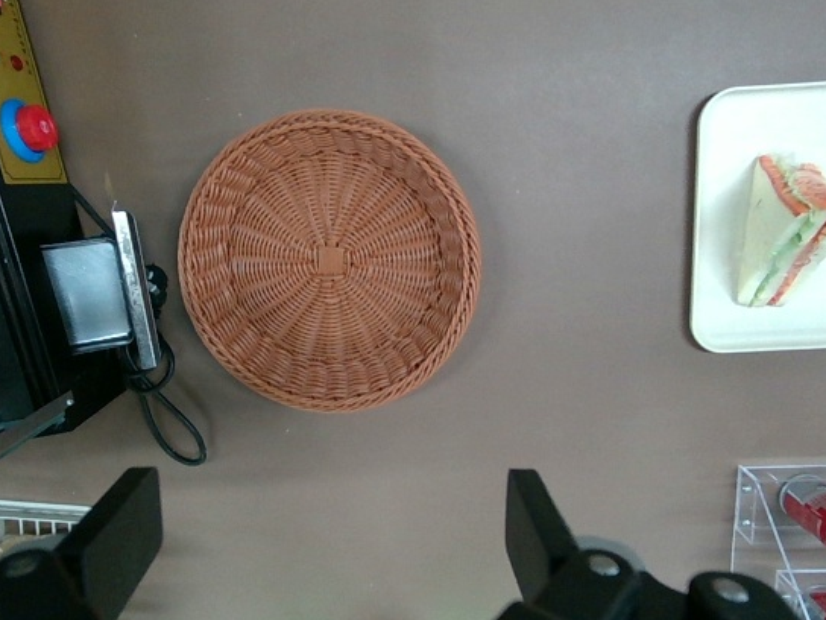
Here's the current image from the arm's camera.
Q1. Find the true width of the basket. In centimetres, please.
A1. Approximately 28.9cm.

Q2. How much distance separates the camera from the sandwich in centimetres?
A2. Estimated at 50.8cm.

